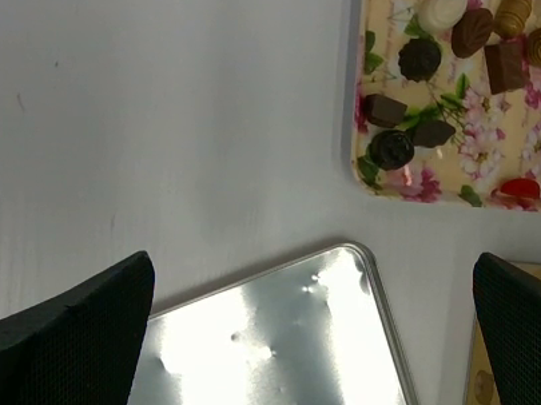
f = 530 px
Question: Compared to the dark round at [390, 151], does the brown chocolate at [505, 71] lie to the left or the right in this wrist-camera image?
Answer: right

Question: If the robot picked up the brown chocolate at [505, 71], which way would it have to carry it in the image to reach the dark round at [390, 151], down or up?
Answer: down

